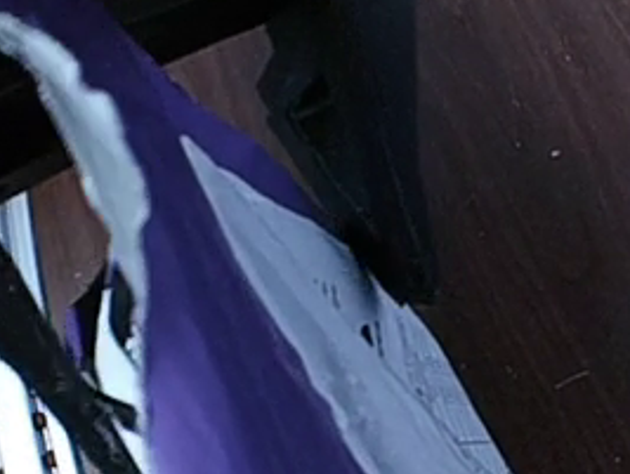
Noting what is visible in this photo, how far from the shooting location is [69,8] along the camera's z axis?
0.084 m

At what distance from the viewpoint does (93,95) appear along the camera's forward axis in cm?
7.1

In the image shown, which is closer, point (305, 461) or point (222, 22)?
point (305, 461)

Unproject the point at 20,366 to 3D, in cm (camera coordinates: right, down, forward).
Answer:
(-5.7, 2.3, 14.6)

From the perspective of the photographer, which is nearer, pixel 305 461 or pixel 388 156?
pixel 305 461

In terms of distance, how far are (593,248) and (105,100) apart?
1.207 feet

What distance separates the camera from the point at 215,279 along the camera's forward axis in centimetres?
6.8

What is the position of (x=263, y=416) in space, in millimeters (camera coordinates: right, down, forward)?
(-4, 14, 63)

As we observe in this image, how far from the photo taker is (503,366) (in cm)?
37.6

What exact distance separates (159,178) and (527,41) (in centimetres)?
43.6

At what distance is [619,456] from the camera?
1.148 ft

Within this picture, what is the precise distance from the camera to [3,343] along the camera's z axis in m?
0.141

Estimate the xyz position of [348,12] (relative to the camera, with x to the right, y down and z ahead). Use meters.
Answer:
(0.005, -0.045, 0.157)

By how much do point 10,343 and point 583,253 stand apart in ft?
1.065

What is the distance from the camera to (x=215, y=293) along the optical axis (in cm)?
6.6

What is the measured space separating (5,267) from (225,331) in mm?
88

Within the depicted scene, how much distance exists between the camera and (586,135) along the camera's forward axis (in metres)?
0.433

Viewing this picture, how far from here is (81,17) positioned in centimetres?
8.3

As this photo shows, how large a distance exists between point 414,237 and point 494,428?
0.740 feet

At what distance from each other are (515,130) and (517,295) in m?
0.101

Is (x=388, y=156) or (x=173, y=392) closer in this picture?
(x=173, y=392)
